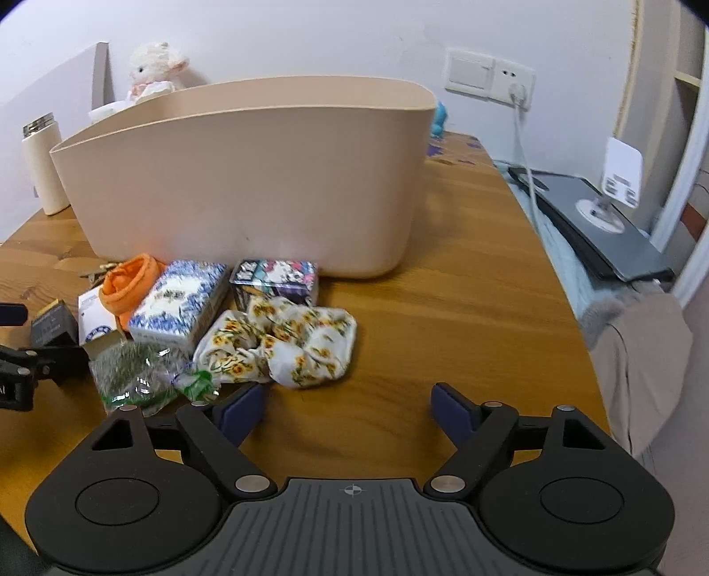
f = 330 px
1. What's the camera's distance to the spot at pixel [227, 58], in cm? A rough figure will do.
It's roughly 49 cm from the lens.
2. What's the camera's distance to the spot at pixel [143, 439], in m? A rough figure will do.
Roughly 0.07 m from the viewpoint.
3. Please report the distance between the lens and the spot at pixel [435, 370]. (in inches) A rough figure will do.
The spot at pixel [435, 370] sits about 7 in away.
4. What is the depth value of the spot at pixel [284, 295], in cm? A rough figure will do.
I'd estimate 19 cm.
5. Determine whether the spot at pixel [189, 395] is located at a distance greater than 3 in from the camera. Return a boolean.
true
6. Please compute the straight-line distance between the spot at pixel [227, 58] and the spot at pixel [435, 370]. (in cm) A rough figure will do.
I get 71 cm.
